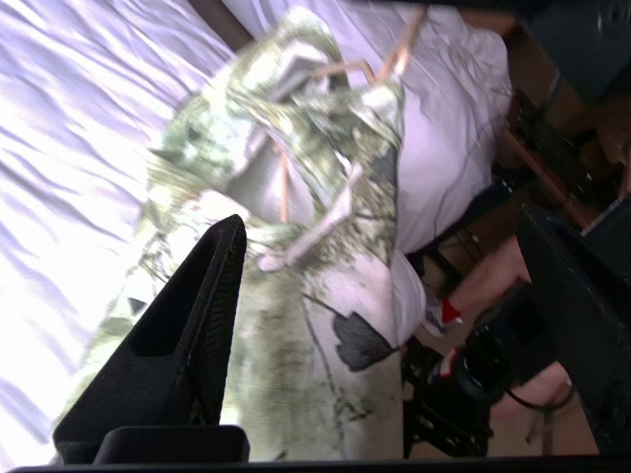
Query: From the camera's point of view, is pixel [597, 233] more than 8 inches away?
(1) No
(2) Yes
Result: (2)
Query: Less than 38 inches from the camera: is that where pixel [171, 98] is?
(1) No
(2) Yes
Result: (2)
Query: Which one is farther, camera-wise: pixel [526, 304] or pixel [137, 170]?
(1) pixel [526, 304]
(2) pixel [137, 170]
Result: (2)
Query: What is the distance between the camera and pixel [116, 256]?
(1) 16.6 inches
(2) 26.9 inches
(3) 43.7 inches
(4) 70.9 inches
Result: (1)
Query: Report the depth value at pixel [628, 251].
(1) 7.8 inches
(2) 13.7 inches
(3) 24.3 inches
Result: (2)
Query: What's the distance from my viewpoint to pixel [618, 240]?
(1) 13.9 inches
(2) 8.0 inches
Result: (1)
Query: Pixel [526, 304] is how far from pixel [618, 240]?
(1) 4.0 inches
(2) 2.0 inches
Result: (1)
